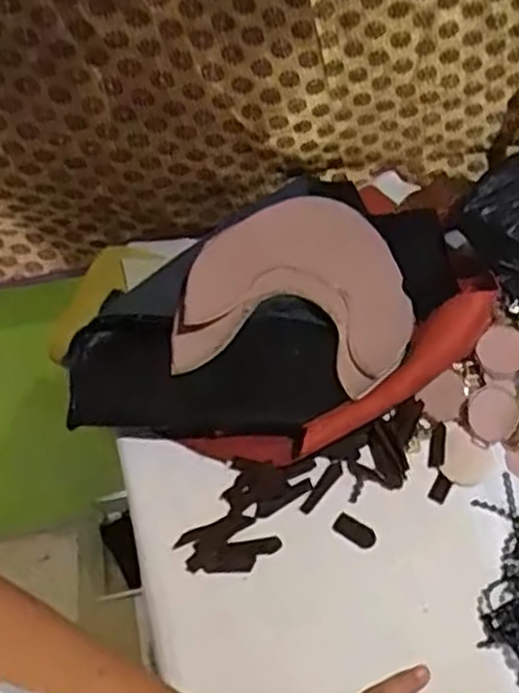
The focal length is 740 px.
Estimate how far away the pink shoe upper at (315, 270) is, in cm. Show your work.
Edges: (173, 321), (415, 321)
Real size ≈ 18.0 cm
Size in pixels = 415 − 173 = 242 px
Depth = focal length × real size ÷ size in pixels = 740 × 18.0 ÷ 242 = 55.0 cm
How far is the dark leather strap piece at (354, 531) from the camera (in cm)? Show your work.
Edges: (335, 519), (374, 544)
Real size ≈ 2.9 cm
Size in pixels = √((374 − 335)² + (544 − 519)²) = 46 px
Depth = focal length × real size ÷ size in pixels = 740 × 2.9 ÷ 46 = 46.7 cm
